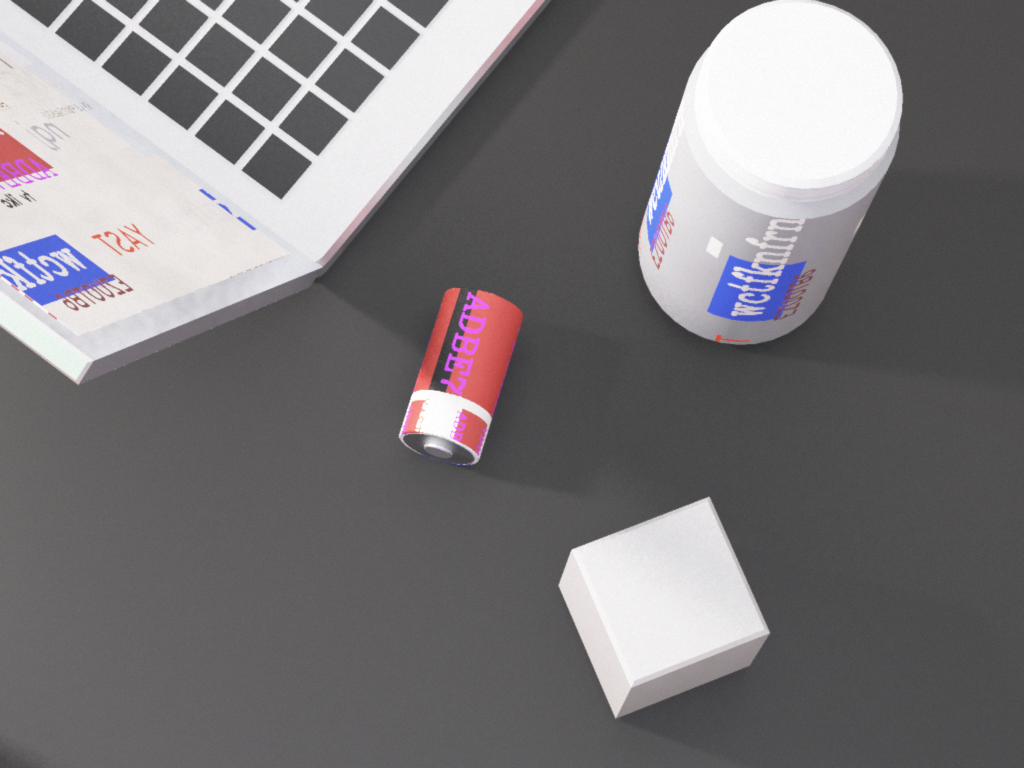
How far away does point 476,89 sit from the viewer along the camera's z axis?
113.5cm

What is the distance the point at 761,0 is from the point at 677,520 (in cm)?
20.2

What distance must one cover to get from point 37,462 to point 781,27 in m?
0.274

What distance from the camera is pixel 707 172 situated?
1005 millimetres

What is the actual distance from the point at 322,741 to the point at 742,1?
0.939 feet

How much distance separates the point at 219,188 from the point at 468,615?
0.518 feet

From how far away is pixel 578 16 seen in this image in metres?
1.149

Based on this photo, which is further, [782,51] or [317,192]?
[317,192]

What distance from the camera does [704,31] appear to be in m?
1.151

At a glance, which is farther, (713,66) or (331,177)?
(331,177)

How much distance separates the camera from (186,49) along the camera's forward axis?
1121 mm

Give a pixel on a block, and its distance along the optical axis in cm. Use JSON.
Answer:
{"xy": [662, 607], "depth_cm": 104.2}

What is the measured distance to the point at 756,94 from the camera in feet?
3.257

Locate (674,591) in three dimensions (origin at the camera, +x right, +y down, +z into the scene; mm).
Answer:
(49, 62, 1044)

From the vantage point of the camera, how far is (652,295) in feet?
3.656

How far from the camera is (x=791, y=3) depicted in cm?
100.2

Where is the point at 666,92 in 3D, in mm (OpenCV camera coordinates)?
(51, -96, 1143)

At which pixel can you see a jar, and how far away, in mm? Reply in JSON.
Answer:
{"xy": [769, 170], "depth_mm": 986}
